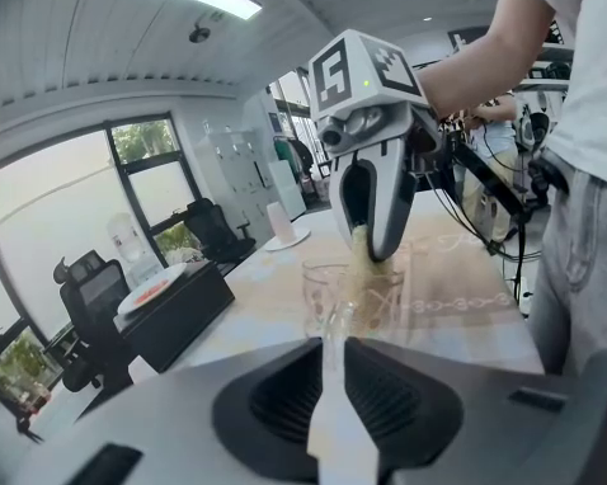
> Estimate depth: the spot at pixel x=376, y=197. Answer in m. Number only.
0.15
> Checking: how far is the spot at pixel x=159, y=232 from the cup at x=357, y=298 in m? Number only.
2.80
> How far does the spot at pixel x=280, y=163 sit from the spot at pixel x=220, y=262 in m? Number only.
1.85
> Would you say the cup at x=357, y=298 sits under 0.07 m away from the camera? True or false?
false
